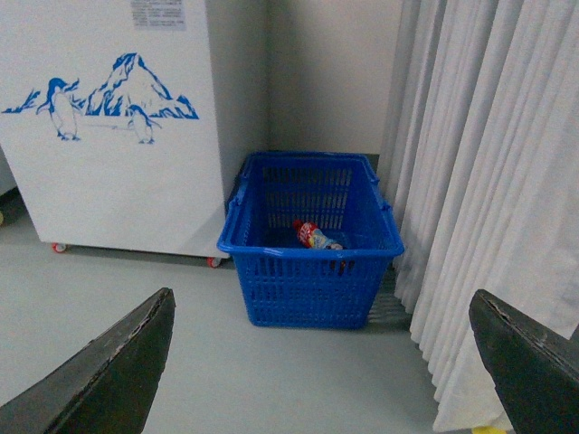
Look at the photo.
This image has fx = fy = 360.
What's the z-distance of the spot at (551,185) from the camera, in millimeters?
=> approx. 371 millimeters
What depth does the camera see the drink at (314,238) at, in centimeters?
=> approx. 98.3 centimeters
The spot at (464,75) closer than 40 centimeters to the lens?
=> no
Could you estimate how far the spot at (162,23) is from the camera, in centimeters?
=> approx. 64.4 centimeters
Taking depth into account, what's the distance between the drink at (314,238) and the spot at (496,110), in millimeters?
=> approx. 597 millimeters
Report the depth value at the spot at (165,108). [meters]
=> approx. 0.729 meters
